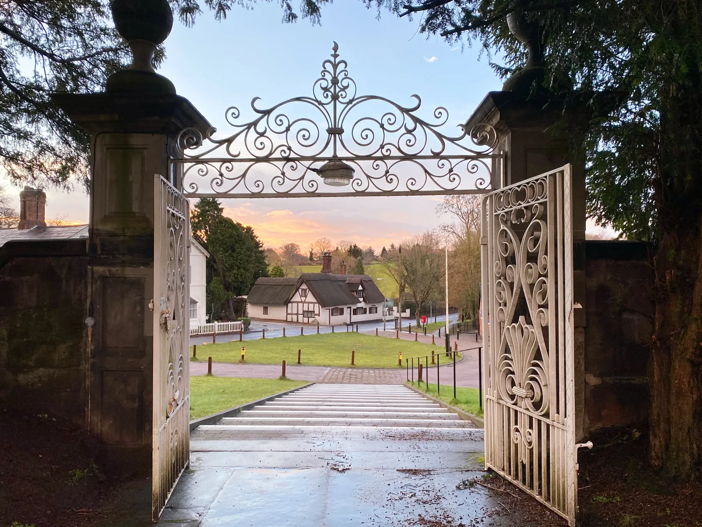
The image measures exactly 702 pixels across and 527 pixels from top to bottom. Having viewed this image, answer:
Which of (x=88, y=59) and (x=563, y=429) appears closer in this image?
(x=563, y=429)

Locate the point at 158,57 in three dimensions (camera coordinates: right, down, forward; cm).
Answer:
(-219, -234, 537)

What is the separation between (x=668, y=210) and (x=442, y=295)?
37.4 meters

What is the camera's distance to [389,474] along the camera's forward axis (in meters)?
3.73

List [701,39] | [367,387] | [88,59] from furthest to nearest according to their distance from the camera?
[367,387], [88,59], [701,39]

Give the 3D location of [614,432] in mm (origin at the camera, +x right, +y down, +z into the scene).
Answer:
(2059, 1319, 3757)

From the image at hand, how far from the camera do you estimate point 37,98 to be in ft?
16.5

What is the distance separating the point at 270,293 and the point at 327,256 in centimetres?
917

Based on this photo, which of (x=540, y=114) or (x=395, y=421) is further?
(x=395, y=421)

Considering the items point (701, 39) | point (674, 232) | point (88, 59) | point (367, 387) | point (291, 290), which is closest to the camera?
point (701, 39)

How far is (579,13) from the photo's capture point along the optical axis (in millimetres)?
3210

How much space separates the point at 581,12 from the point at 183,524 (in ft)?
13.8

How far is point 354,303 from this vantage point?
4301cm

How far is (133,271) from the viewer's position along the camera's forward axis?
373cm

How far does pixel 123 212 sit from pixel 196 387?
28.7 feet

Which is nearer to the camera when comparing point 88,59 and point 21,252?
point 21,252

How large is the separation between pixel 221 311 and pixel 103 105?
30.3 meters

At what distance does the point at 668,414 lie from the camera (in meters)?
3.24

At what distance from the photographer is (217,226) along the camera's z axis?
33443mm

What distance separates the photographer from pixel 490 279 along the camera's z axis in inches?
152

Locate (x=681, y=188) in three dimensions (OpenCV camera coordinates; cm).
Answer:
(224, -51, 327)

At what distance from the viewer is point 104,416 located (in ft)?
12.2

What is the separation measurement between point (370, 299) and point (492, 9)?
142ft
